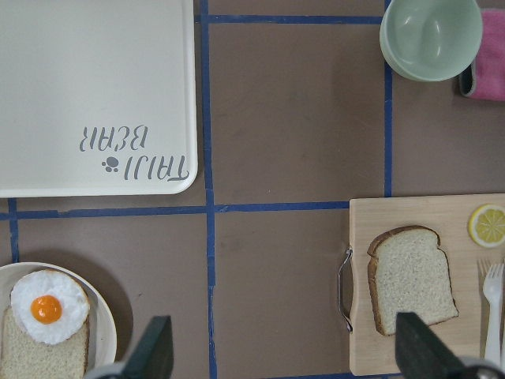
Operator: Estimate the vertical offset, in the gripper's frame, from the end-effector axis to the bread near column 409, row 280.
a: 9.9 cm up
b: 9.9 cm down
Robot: b
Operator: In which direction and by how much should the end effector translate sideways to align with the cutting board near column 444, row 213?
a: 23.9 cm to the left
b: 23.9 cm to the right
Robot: b
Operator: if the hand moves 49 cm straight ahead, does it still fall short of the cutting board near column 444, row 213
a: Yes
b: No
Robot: b
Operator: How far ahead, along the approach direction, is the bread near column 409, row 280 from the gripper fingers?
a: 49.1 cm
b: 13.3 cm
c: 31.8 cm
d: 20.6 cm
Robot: c
